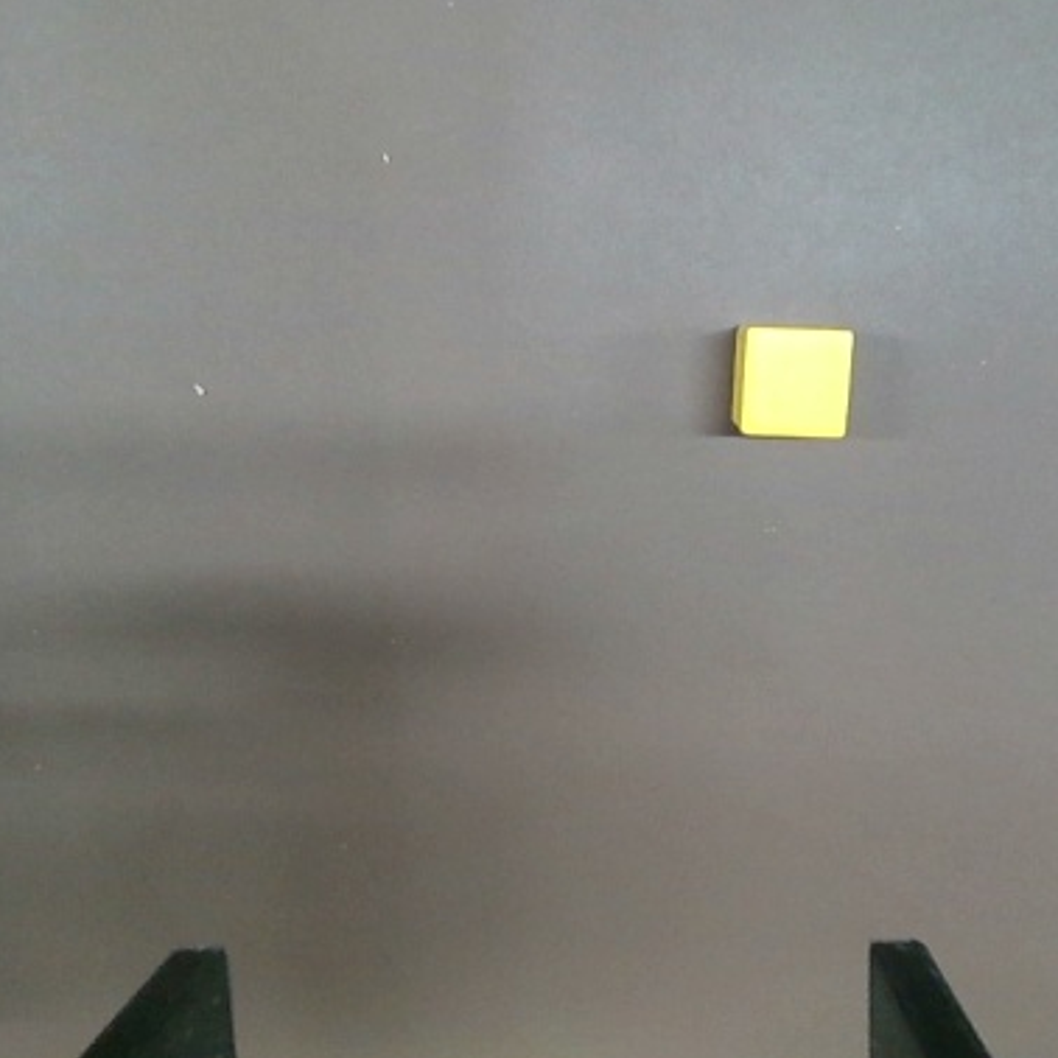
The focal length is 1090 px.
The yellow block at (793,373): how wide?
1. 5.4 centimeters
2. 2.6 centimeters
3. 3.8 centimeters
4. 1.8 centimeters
1
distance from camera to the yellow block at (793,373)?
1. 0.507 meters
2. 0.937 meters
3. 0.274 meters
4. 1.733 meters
1
